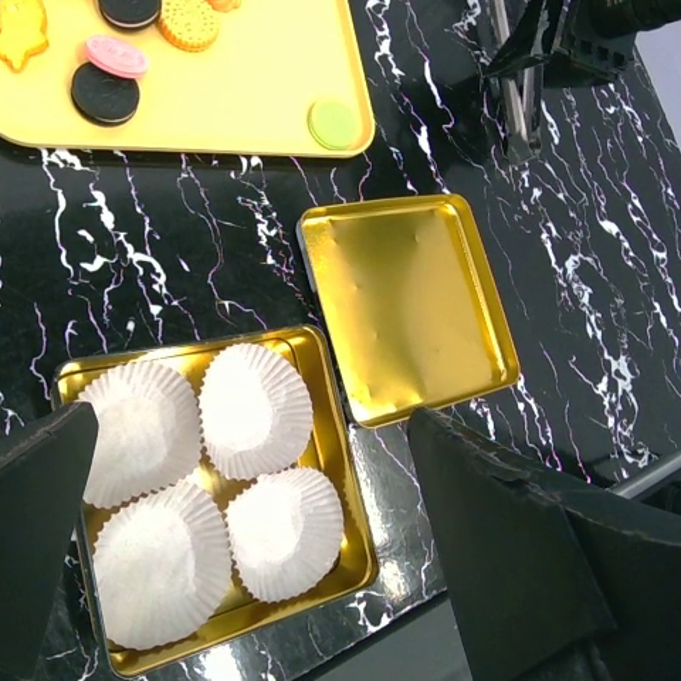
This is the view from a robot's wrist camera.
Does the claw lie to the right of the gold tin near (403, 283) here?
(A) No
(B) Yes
(A) No
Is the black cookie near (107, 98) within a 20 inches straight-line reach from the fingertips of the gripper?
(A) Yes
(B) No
(A) Yes
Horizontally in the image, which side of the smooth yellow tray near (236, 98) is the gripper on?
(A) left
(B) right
(B) right
